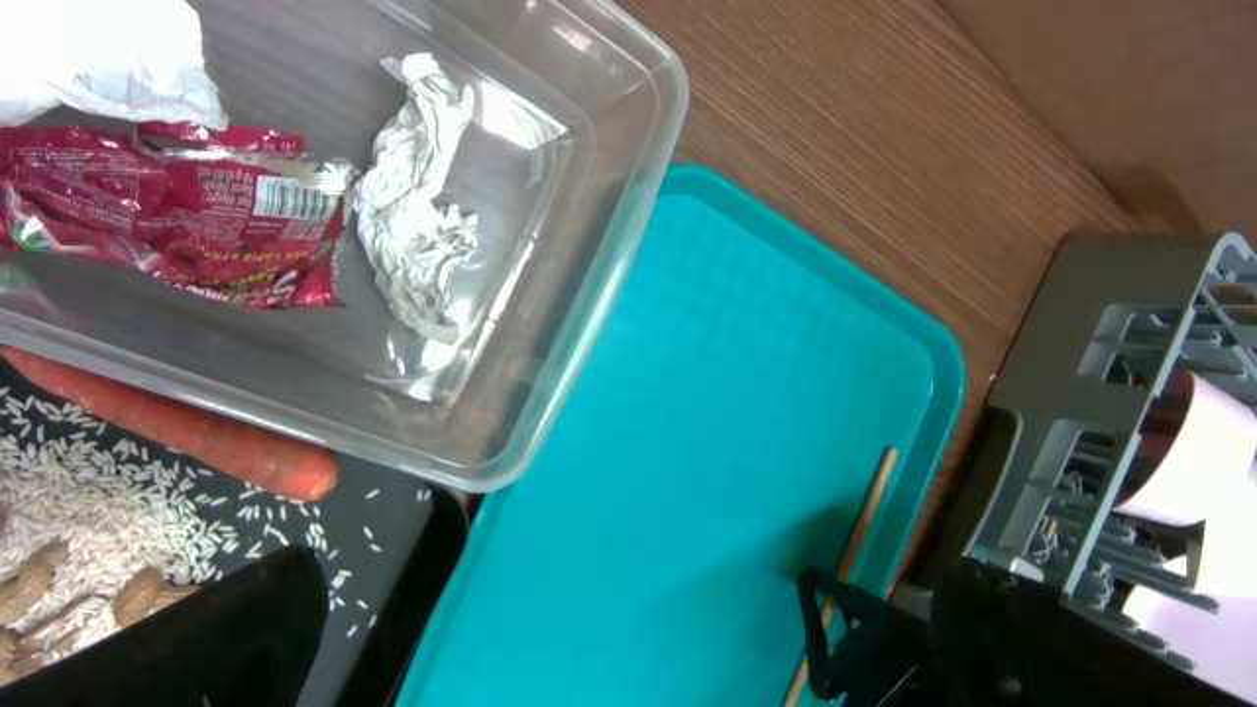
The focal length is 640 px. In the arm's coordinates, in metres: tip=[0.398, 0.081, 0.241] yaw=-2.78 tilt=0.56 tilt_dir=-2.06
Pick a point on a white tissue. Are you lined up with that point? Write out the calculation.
White tissue: pixel (103, 55)
Where the gripper would land: (415, 377)
Offset right in the picture ~ -0.111 m
Offset up in the picture ~ 0.128 m
Picture right, in the arm's axes = (cos(yaw), sin(yaw)) = (cos(-2.78), sin(-2.78)) = (-0.935, -0.354)
Picture up, in the arm's axes = (-sin(yaw), cos(yaw)) = (0.354, -0.935)
Move = offset right * picture right + offset up * picture up = -0.111 * (-0.935, -0.354) + 0.128 * (0.354, -0.935) = (0.149, -0.080) m
New position = tip + move = (0.398, 0.081) + (0.149, -0.080) = (0.547, 0.001) m
Length of the move = sqrt(0.149**2 + (-0.080)**2) = 0.169 m
Lined up (within 0.02 m)? 0.169 >= 0.02, so no
